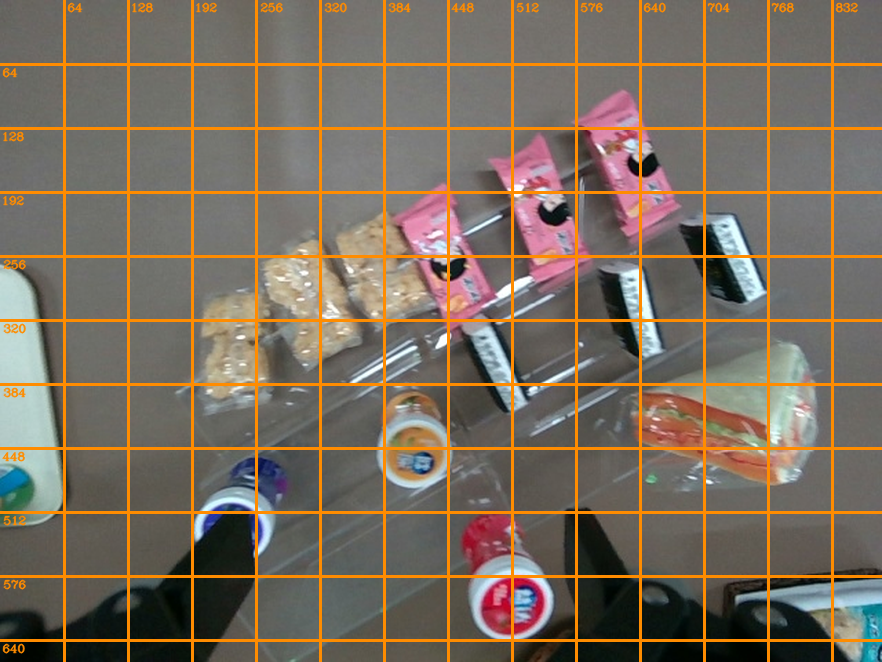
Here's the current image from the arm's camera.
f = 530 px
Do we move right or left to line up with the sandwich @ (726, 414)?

With respect to the fingers, the sandwich @ (726, 414) is located on the right.

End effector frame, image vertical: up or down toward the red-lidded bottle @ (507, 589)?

The gripper, to aim squarely at the red-lidded bottle @ (507, 589), must move in the image down.

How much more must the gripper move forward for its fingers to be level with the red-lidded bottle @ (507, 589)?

The gripper's remaining advance to be level with the red-lidded bottle @ (507, 589) is 18.2 cm.

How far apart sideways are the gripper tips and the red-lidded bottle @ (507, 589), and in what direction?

The side-to-side move that centers the gripper on the red-lidded bottle @ (507, 589) is 4.9 cm right.

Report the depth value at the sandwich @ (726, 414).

The camera is separated from the sandwich @ (726, 414) by 35.6 cm.

